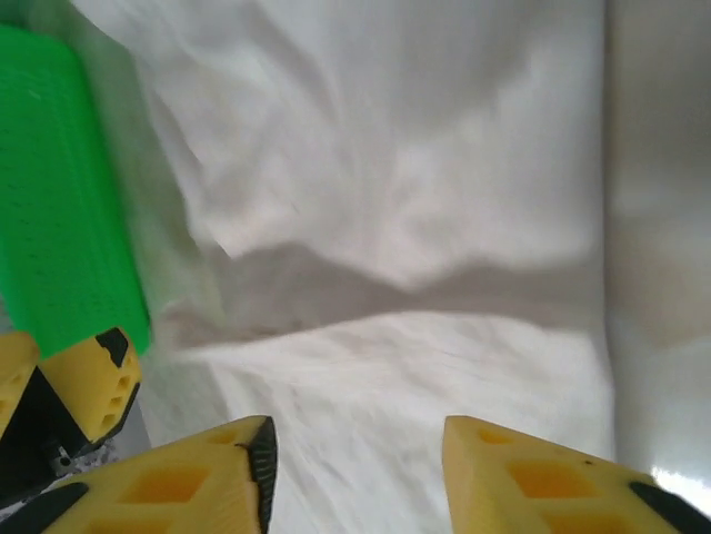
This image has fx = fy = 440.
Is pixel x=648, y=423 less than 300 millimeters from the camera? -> Yes.
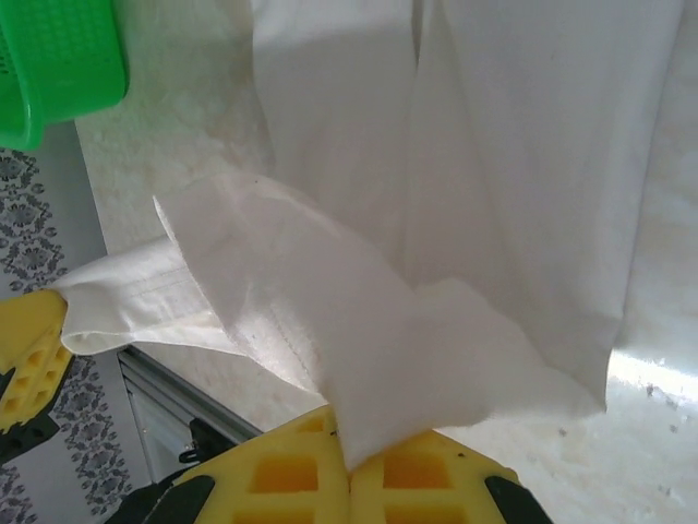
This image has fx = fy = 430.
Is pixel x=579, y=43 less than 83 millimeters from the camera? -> No.
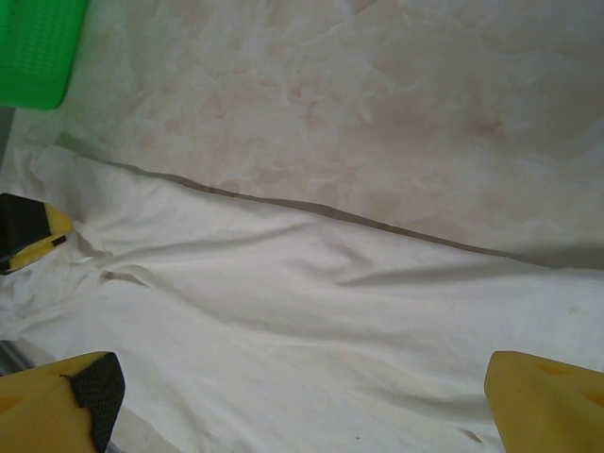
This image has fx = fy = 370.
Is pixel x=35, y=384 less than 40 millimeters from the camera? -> No.
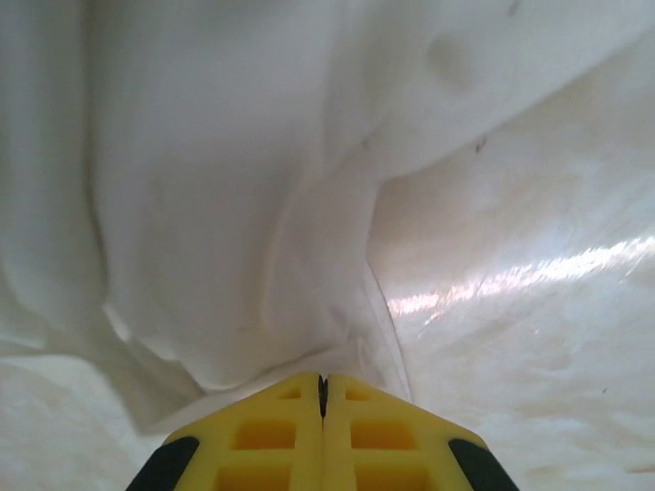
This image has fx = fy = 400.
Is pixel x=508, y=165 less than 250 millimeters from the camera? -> Yes.
